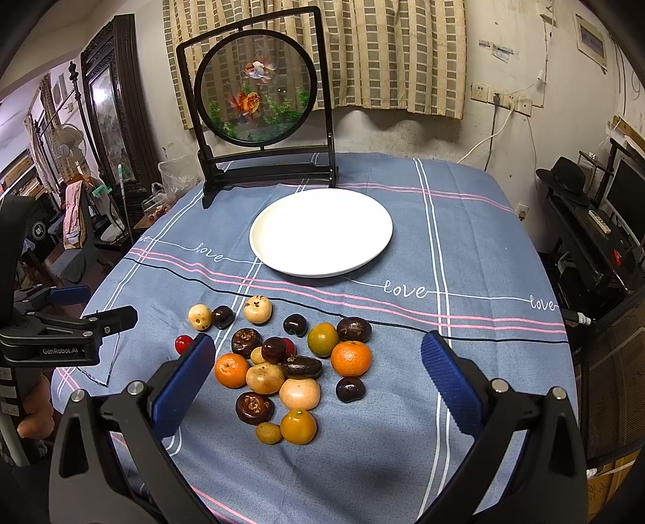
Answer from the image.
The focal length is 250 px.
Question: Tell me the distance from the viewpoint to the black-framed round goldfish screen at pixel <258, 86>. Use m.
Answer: Around 0.440 m.

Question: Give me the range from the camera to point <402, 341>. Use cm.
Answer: Depth: 29.3 cm.

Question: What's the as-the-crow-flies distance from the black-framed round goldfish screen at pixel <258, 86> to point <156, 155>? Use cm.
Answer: The distance is about 139.0 cm.

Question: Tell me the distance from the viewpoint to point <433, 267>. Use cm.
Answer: Estimated at 37.2 cm.

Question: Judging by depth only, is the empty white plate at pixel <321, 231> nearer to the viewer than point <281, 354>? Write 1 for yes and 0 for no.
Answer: 0

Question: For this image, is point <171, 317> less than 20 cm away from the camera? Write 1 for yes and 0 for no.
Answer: 0

